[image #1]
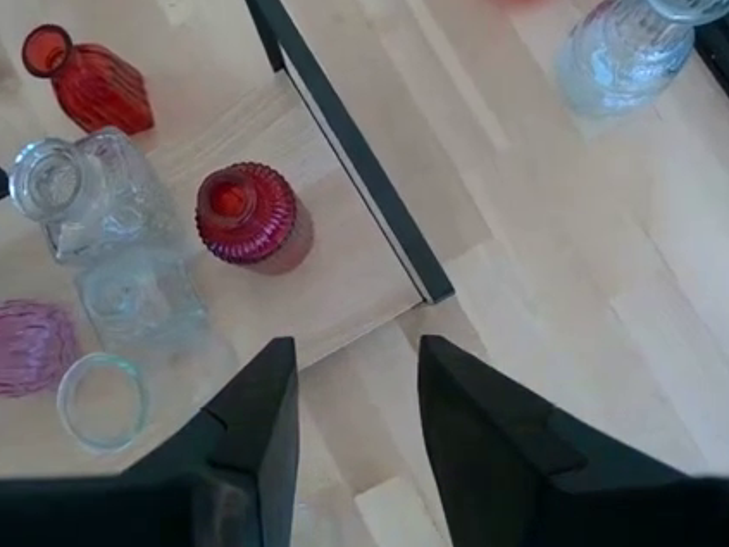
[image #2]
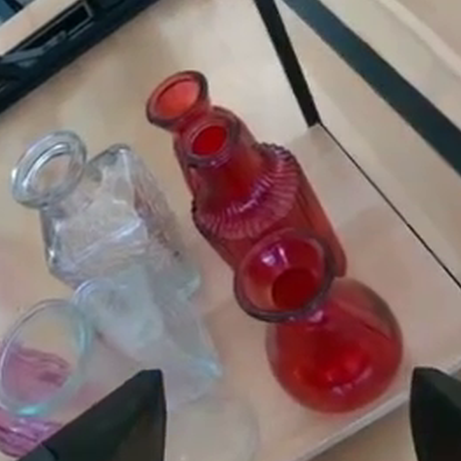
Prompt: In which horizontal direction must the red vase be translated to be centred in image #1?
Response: Right.

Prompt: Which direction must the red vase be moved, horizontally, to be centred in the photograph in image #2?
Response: Left.

